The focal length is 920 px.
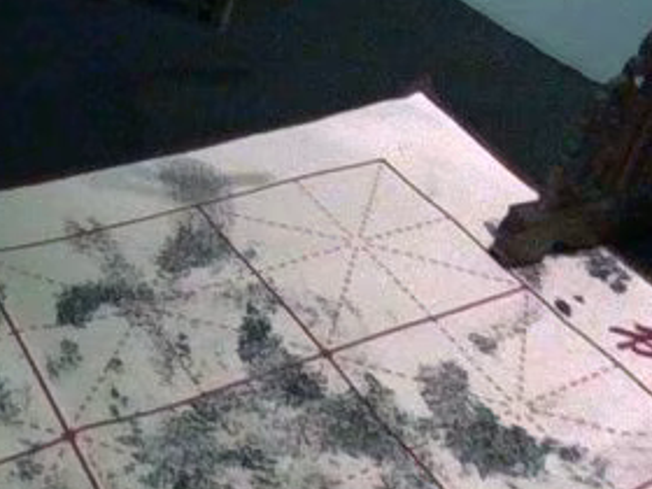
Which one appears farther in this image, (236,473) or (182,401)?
(182,401)

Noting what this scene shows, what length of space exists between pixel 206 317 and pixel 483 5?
0.33 m

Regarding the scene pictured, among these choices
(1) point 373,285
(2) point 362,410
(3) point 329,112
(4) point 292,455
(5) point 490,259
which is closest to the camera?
(4) point 292,455

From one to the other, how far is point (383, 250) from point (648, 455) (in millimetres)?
131

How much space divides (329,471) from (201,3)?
15.6cm

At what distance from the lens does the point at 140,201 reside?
38.6 cm

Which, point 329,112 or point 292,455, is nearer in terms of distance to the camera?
point 292,455

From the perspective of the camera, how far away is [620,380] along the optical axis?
1.126ft

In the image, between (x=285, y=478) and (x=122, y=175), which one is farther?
(x=122, y=175)

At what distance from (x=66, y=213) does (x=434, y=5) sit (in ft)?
0.99

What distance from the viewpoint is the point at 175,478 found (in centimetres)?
27.3

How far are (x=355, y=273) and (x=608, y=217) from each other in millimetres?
111

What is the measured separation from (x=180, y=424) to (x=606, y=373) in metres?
0.16

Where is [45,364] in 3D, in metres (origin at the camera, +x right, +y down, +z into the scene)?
(-0.095, 0.040, 0.301)

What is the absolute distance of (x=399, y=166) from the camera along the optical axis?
438mm

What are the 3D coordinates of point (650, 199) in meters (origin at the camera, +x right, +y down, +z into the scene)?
(0.132, -0.017, 0.398)

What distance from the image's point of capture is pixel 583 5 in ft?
1.75

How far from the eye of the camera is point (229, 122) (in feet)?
1.46

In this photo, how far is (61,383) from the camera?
0.30m

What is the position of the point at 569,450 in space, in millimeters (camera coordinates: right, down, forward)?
(81, 69, 311)

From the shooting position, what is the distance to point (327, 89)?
0.48m

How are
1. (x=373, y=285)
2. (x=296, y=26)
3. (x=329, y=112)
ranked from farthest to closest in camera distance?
(x=296, y=26) > (x=329, y=112) > (x=373, y=285)

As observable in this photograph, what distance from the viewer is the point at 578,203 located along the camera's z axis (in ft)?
1.27
